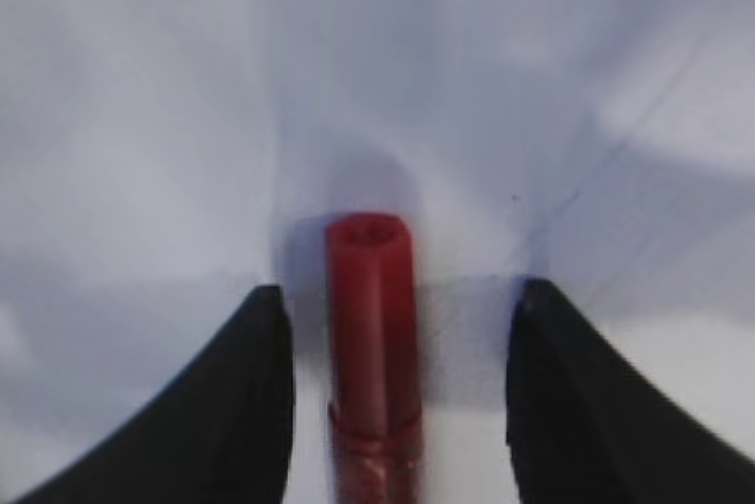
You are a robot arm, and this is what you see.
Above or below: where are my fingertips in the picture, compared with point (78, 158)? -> below
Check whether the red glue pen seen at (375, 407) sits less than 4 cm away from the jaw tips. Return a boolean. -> true
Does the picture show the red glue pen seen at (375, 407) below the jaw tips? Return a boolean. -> true
